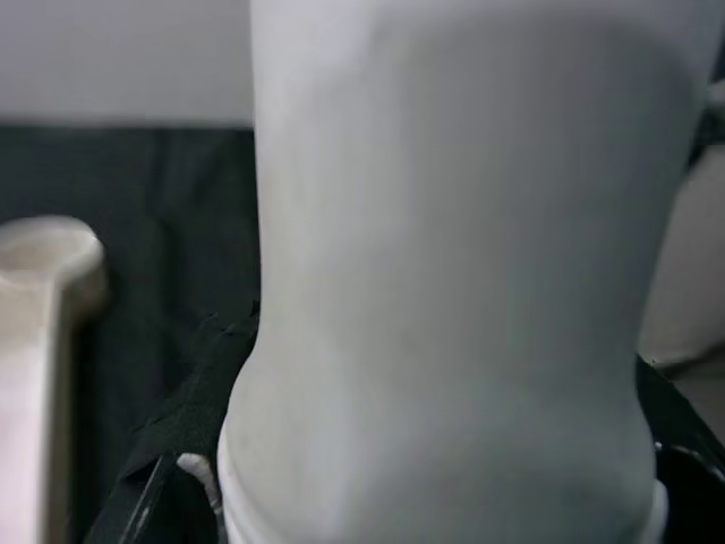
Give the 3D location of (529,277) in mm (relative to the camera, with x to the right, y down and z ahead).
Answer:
(21, 1, 58)

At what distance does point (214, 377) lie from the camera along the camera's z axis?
0.230 feet

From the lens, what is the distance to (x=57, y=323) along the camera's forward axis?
23.5 cm

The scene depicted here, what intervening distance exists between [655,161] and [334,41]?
47mm

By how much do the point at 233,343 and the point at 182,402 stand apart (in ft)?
0.041

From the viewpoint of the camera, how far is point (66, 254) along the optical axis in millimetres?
268

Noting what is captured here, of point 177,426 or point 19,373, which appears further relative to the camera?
point 19,373

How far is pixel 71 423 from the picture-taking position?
0.214 metres

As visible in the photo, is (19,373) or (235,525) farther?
(19,373)

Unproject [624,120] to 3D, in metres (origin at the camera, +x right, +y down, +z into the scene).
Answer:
(0.030, -0.018, 0.054)

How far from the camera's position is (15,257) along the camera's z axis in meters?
0.261

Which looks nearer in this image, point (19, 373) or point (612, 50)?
point (612, 50)

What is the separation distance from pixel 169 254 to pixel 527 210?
28.9 centimetres

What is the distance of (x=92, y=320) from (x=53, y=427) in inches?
2.90

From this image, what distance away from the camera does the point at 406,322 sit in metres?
0.058

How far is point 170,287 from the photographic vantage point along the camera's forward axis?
0.280 meters

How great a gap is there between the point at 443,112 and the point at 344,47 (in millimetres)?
13

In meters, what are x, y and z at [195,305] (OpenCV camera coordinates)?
(-0.100, 0.020, 0.269)

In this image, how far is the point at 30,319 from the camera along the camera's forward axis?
234mm

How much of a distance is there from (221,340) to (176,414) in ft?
0.056

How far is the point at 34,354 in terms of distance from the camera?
225 mm
